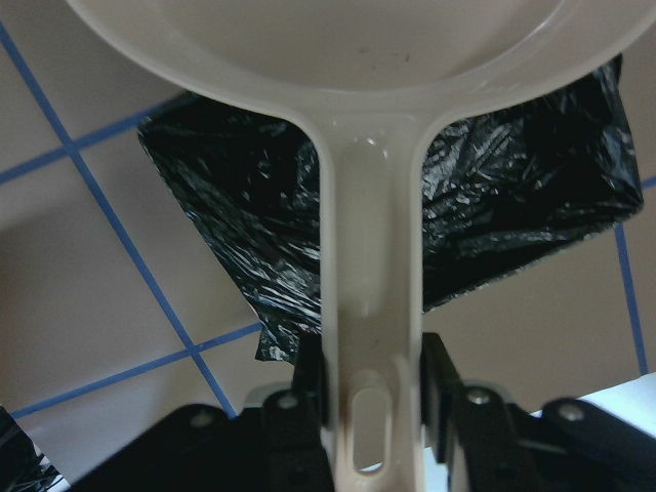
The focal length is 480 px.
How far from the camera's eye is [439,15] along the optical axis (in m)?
0.196

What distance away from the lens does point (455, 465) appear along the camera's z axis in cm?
10.1

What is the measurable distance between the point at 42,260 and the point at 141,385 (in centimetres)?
17.2

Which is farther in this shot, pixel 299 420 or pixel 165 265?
pixel 165 265

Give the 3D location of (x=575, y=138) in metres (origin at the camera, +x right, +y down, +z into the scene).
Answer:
(0.190, -0.084, 0.380)

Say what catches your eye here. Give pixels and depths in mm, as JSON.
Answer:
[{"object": "flat beige plastic dustpan", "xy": [369, 62], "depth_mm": 199}]

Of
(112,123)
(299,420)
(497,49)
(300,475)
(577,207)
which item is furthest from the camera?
(112,123)

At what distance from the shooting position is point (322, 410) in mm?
148

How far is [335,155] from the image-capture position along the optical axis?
152 millimetres

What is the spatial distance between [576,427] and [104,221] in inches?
18.27

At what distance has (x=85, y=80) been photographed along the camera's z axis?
1.374ft

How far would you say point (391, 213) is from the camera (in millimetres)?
152

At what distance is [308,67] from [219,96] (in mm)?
54

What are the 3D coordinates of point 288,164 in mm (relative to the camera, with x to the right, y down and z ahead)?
(-39, -66, 395)

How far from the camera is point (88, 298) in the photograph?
0.497m

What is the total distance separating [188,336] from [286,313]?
0.177 m

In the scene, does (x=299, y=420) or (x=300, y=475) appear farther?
(x=299, y=420)

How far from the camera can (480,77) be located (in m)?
0.187
